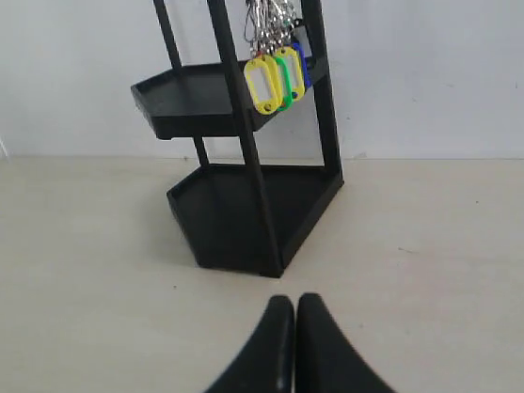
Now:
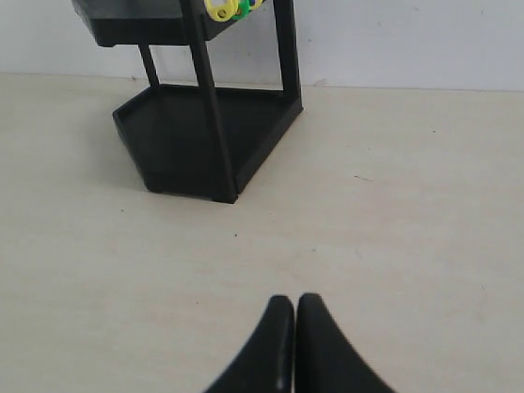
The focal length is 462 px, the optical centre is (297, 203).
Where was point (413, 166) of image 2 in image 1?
[457, 237]
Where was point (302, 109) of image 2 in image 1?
[343, 183]
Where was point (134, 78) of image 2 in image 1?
[185, 158]
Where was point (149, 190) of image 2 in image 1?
[200, 266]
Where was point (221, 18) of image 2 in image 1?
[267, 111]
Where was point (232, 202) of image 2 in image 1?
[279, 277]
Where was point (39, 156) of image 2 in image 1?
[100, 236]
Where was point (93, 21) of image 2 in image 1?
[154, 118]
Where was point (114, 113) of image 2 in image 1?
[168, 192]
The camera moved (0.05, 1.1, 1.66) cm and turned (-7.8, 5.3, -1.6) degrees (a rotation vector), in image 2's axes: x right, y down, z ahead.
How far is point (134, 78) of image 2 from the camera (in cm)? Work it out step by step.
In image 1: (185, 158)
Lens distortion: small
With the camera's turn undone = (185, 158) rotated by (7.8, -5.3, 1.6) degrees = (138, 87)
Shift in y = 87 - 78 = 9 px, too small to triangulate
Estimated depth: about 79.8 cm
